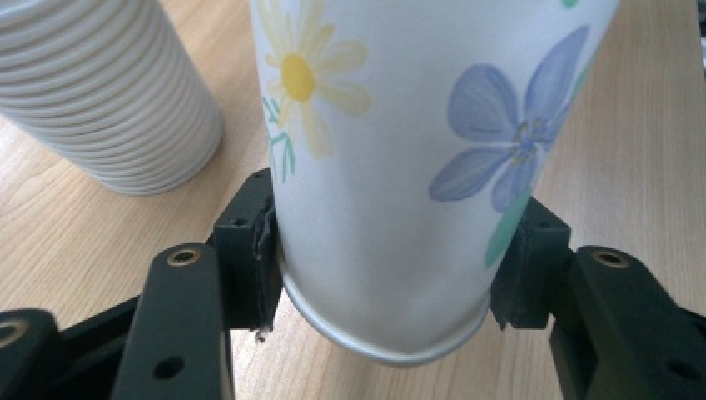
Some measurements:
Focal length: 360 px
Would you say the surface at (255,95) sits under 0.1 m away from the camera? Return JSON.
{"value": false}

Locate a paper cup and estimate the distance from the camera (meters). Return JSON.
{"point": [392, 125], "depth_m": 0.05}

